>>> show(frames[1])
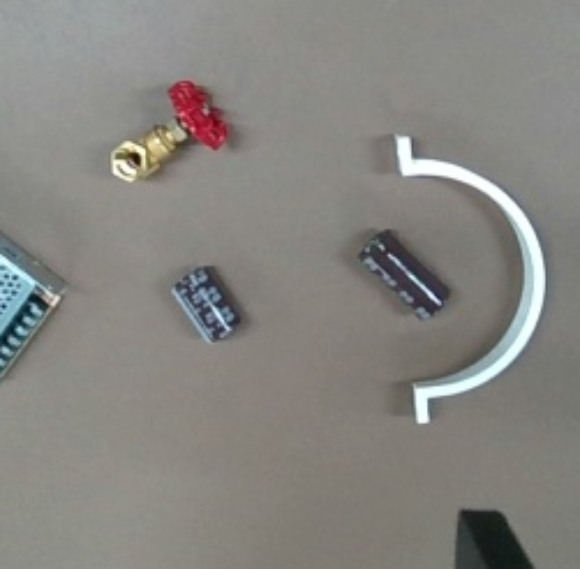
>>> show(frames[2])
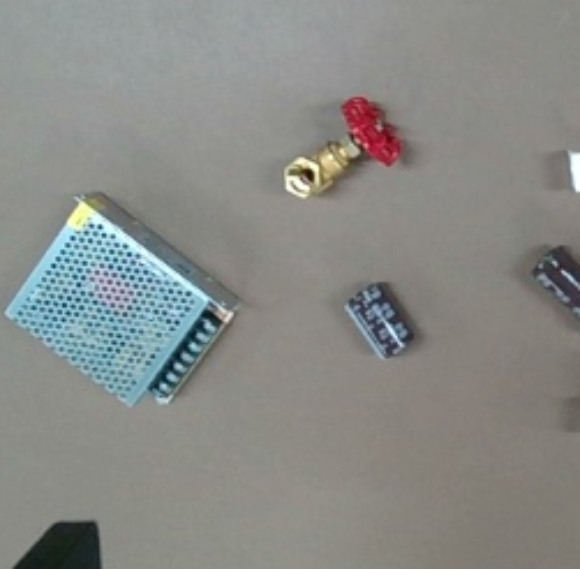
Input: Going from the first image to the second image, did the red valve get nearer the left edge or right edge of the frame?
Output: right edge
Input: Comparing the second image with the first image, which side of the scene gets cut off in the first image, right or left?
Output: left
